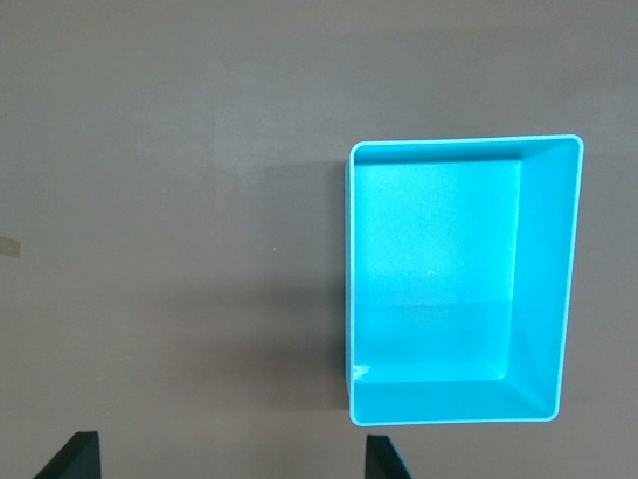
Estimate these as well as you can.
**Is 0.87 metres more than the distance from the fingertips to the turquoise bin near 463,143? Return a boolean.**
true

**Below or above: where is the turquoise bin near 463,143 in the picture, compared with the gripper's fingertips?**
above

